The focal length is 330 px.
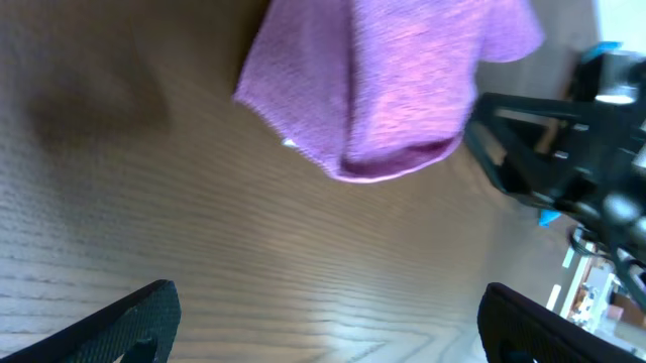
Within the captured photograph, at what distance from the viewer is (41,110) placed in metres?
0.114

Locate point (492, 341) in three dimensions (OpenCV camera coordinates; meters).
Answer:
(0.045, 0.043, 0.087)

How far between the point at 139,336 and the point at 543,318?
9.3 cm

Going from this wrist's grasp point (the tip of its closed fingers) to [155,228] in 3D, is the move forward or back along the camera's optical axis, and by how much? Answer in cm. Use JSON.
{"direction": "forward", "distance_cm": 5.6}

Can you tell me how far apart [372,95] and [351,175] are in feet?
0.162

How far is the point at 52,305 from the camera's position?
132 mm

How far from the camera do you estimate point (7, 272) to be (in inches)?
4.72

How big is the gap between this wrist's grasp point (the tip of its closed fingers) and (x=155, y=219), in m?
0.096

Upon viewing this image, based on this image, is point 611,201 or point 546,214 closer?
point 611,201

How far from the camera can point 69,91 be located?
0.118 m

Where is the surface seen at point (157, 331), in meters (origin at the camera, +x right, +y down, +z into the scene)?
(-0.045, 0.040, 0.087)

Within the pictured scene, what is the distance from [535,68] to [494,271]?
0.965 ft

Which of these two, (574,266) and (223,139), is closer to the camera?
(223,139)

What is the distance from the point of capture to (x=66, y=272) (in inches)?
5.20

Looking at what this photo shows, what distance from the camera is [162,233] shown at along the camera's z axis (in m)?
0.153

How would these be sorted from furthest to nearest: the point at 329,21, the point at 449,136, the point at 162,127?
the point at 449,136
the point at 329,21
the point at 162,127

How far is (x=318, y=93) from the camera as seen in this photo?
170 millimetres

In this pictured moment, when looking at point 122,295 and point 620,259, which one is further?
point 620,259

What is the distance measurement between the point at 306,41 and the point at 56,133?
0.112 meters

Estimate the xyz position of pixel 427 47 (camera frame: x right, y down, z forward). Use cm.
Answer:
(5.9, -7.8, 18.9)

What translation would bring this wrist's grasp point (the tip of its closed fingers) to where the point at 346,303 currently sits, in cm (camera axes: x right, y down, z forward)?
(1.8, 6.4, 17.0)

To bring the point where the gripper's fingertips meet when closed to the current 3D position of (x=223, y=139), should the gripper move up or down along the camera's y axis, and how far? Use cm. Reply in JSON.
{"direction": "up", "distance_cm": 5.5}

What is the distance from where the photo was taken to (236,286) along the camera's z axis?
190 millimetres

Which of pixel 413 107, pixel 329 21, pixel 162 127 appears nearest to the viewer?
pixel 162 127

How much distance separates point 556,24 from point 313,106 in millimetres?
402

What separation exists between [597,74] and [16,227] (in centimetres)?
49.8

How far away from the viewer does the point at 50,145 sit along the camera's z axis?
0.388 ft
